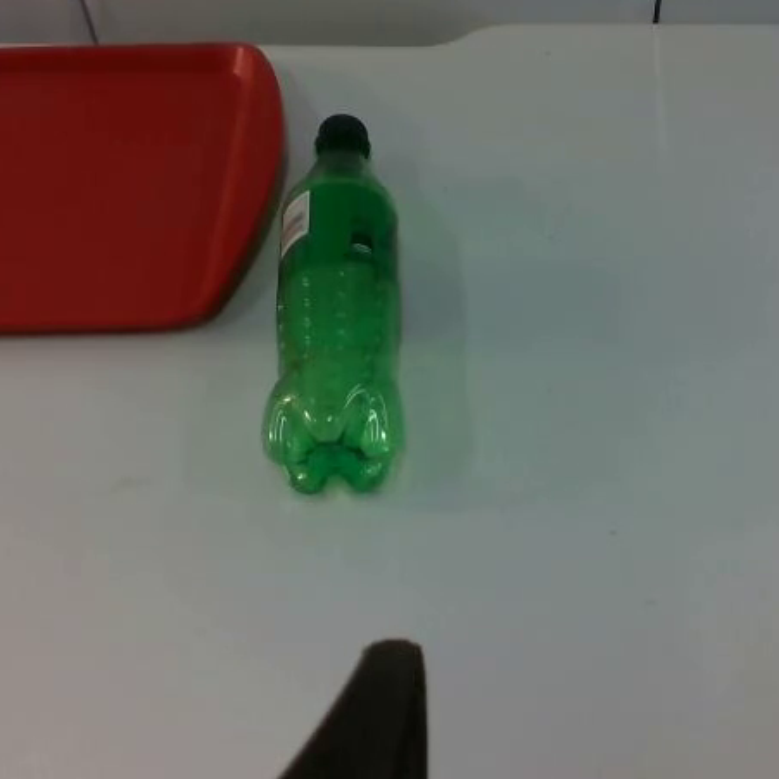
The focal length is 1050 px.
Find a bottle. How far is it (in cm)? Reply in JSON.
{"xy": [335, 411], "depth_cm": 45.0}
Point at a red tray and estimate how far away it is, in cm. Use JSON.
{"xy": [97, 182], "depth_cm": 62.3}
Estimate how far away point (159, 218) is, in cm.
60.1
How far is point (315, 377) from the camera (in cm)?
45.9
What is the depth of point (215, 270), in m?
0.57
